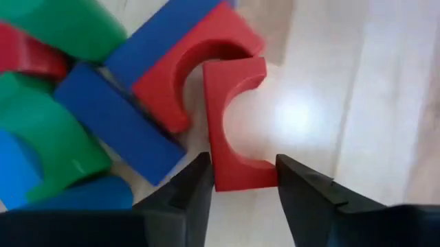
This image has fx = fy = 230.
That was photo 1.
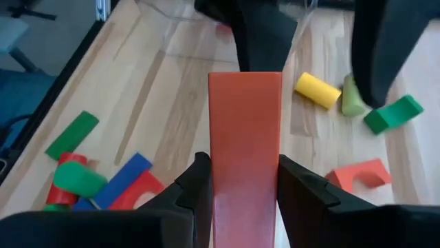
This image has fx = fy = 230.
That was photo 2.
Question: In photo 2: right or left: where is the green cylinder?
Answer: left

